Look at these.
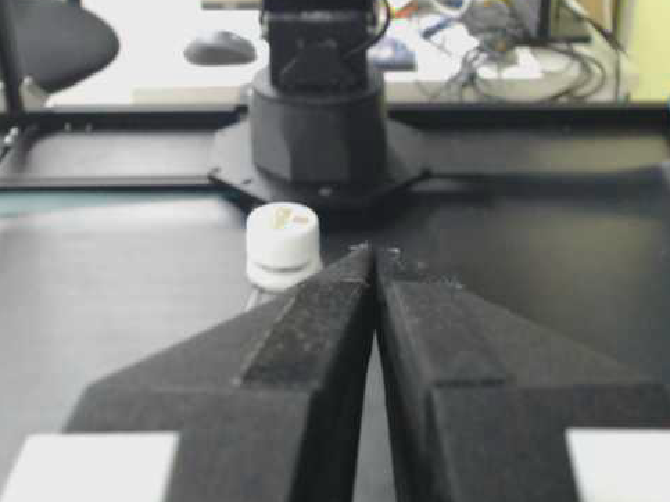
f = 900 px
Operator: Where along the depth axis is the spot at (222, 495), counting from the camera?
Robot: around 7.8 cm
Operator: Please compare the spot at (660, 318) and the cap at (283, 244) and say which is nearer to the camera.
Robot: the cap at (283, 244)
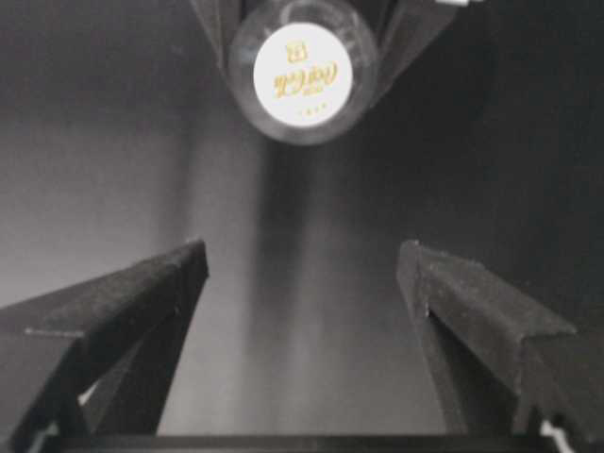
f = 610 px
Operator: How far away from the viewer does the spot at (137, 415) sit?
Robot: around 11.8 cm
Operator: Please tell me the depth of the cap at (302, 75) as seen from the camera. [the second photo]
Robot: around 19.2 cm
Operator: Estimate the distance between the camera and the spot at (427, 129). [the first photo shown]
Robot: around 90.2 cm
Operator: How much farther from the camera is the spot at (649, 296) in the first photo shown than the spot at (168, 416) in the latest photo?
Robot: 20.8 cm
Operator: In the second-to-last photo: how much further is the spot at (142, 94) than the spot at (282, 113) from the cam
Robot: around 33.3 cm
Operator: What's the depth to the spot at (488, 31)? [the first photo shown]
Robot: around 120.2 cm
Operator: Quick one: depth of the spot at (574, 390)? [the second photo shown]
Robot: around 7.7 cm
